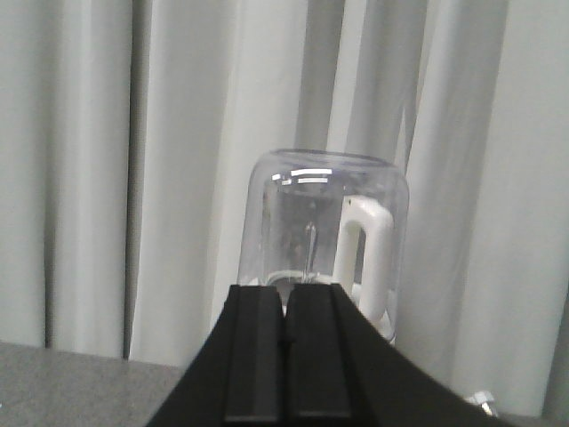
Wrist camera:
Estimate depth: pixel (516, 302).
63.9 cm or so.
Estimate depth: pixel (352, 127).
61.9 cm or so.
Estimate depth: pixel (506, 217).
63.2 cm or so.
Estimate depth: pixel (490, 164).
63.0 cm or so.
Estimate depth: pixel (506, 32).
60.7 cm or so.
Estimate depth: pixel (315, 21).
60.9 cm or so.
